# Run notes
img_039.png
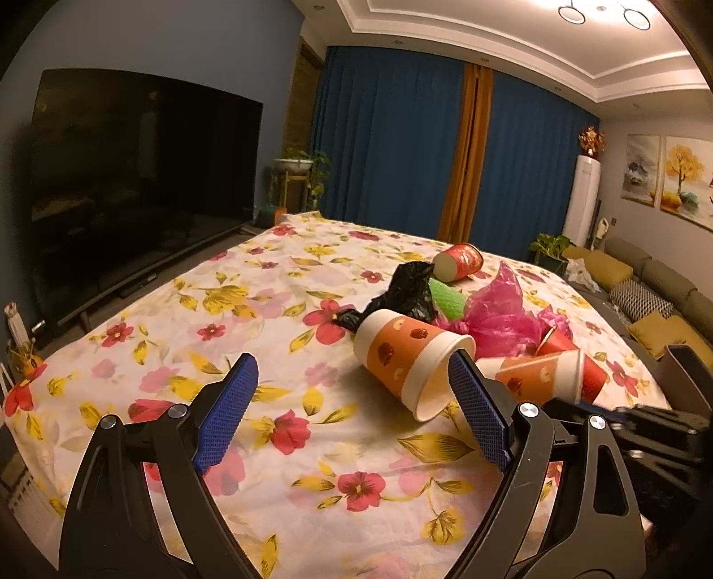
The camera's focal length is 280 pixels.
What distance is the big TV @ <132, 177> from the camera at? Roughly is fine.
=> 696 mm
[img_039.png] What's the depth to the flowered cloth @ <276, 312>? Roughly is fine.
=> 300 mm
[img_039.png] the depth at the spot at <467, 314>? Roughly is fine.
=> 264 mm
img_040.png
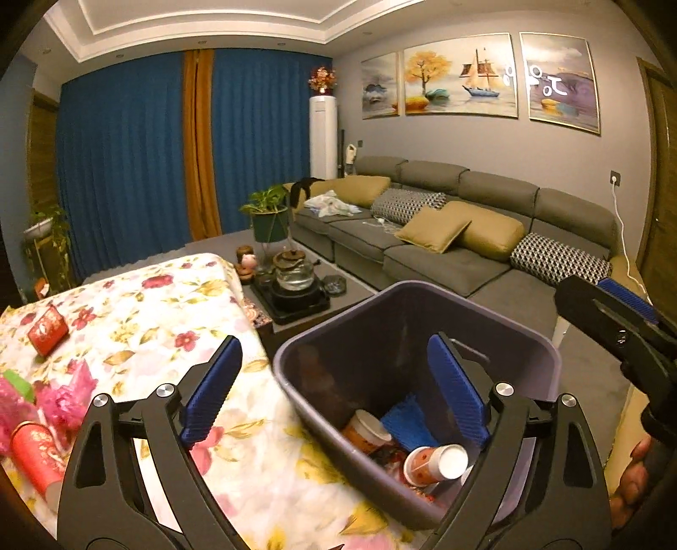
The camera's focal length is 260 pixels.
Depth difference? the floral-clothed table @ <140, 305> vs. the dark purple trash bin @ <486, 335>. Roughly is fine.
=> 92 mm
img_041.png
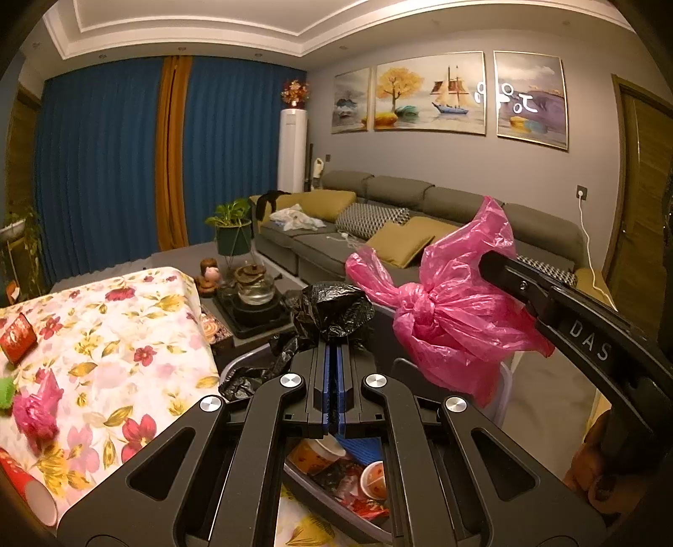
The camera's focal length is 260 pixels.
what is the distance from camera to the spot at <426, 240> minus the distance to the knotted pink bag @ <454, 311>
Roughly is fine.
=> 1460 mm
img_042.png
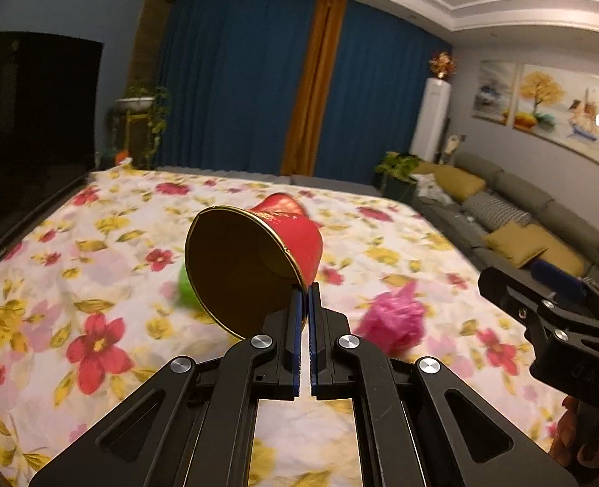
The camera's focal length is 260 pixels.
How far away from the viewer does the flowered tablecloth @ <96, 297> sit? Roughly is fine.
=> 201 mm
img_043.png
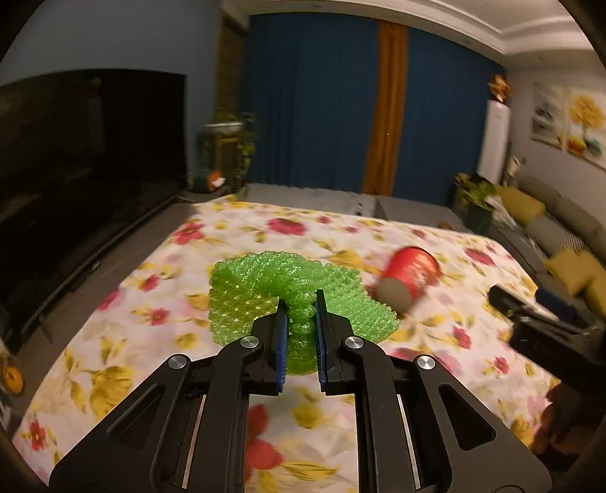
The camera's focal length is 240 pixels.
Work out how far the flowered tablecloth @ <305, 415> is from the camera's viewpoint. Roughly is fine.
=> 162 mm
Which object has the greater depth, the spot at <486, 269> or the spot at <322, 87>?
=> the spot at <322, 87>
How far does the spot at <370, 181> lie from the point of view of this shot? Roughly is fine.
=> 2814 mm
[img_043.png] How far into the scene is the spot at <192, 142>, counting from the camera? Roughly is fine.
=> 1603 mm
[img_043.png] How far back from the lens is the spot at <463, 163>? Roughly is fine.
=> 2453 mm
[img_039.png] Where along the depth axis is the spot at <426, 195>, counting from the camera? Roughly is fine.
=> 2885 mm
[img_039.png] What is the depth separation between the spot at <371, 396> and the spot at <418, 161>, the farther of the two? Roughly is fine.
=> 2542 mm
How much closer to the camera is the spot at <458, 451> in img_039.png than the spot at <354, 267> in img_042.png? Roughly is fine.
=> 182 mm
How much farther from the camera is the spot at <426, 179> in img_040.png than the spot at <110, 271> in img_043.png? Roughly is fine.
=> 1259 mm
